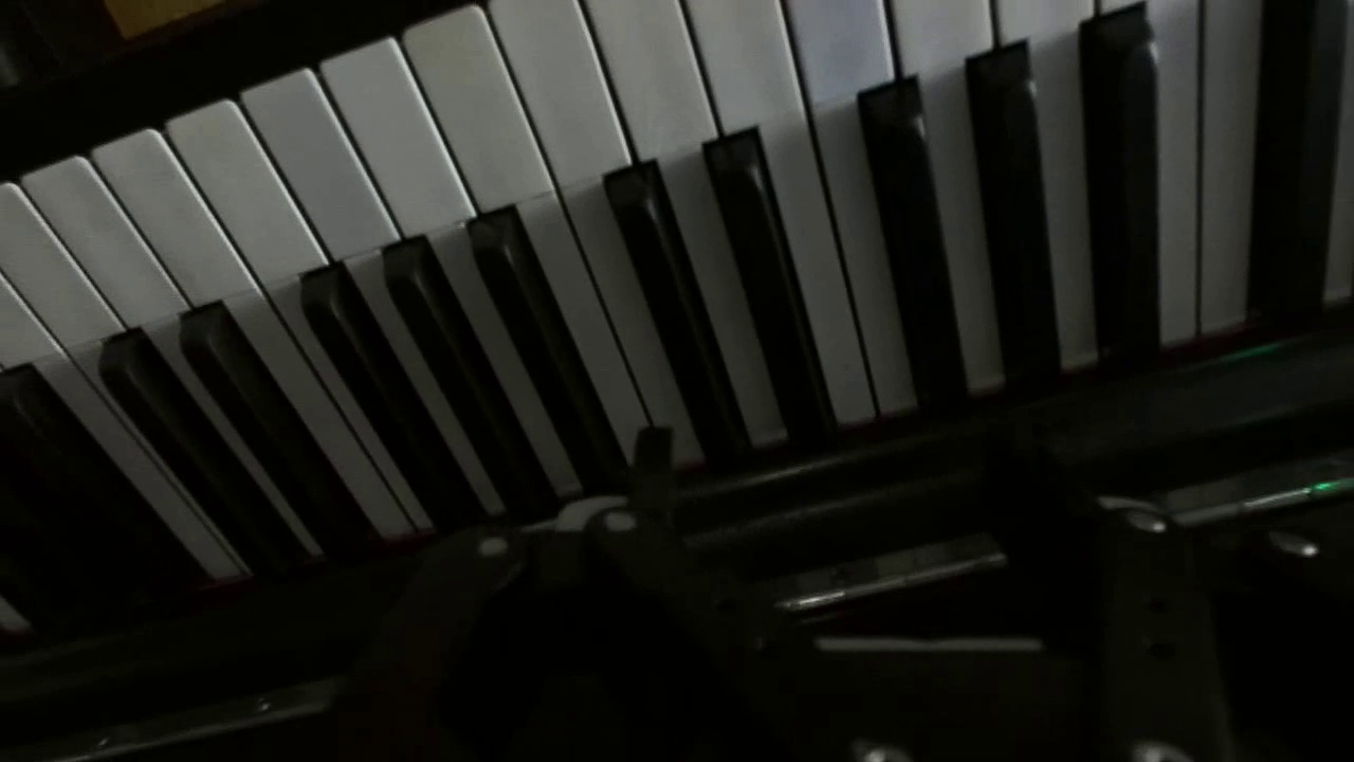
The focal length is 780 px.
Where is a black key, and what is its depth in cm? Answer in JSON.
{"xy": [637, 194], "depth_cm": 20.1}
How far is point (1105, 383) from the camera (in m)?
0.220
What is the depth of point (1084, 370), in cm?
22.6
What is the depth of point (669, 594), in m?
0.096
